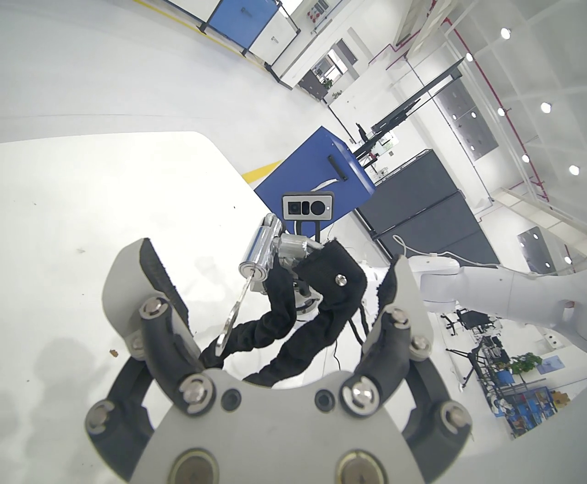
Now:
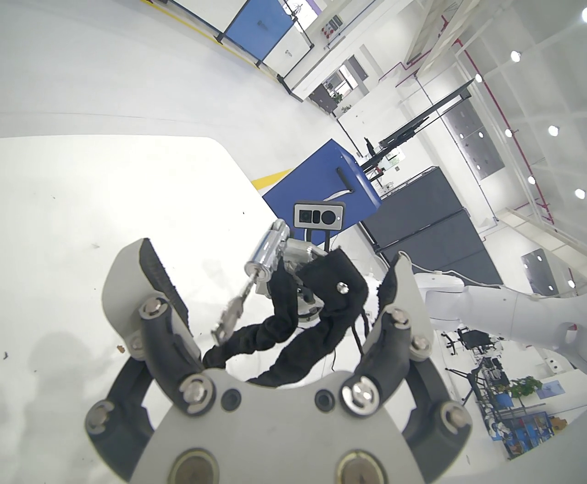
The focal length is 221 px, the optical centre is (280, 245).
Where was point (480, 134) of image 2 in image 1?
[473, 115]
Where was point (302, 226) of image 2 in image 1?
[292, 218]
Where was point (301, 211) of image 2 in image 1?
[289, 203]
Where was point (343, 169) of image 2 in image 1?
[335, 157]
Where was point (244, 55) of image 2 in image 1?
[229, 44]
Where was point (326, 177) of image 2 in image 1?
[318, 166]
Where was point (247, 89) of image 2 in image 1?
[234, 79]
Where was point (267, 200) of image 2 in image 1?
[259, 194]
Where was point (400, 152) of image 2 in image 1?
[393, 136]
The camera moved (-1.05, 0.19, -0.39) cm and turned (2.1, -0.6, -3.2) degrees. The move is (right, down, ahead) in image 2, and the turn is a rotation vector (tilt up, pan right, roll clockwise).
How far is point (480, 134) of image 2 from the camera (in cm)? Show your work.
Match in image 1: (473, 115)
Lens distortion: too large to triangulate
Estimated depth ≈ 440.0 cm
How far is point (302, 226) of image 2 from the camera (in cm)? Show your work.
Match in image 1: (292, 218)
Lens distortion: small
Corrected for the turn = (292, 218) rotated by (-2.1, 0.6, 3.2) degrees = (296, 227)
Parallax in x = 296 − 302 = -6 px, too small to triangulate
Estimated depth ≈ 29.0 cm
